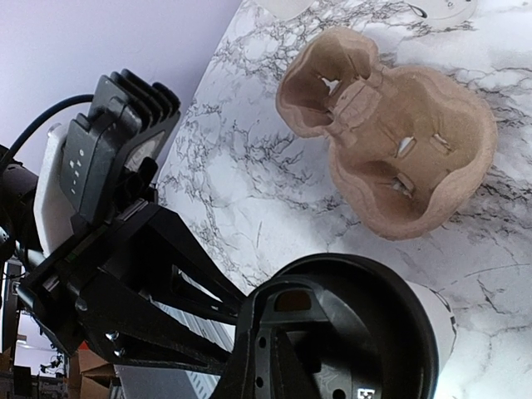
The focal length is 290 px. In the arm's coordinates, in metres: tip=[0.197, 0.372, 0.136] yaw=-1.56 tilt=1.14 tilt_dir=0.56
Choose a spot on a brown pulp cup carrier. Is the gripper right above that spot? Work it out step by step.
Brown pulp cup carrier: at (412, 136)
Spot straight below the gripper: (400, 320)
Offset right in the picture ≈ 0.038 m
Offset up in the picture ≈ 0.129 m
Picture right, in the arm's axes = (cos(yaw), sin(yaw)) = (cos(-1.56), sin(-1.56)) = (0.011, -1.000)
Picture up, in the arm's axes = (-sin(yaw), cos(yaw)) = (1.000, 0.011)
Move = offset right · picture right + offset up · picture up = 0.038 · (0.011, -1.000) + 0.129 · (1.000, 0.011) = (0.129, -0.037) m
New position = tip + move = (0.197, 0.372) + (0.129, -0.037) = (0.326, 0.335) m
Distance to move = √(0.129² + (-0.037)²) = 0.134 m
Lined up (within 0.02 m)? 0.134 ≥ 0.02, so no
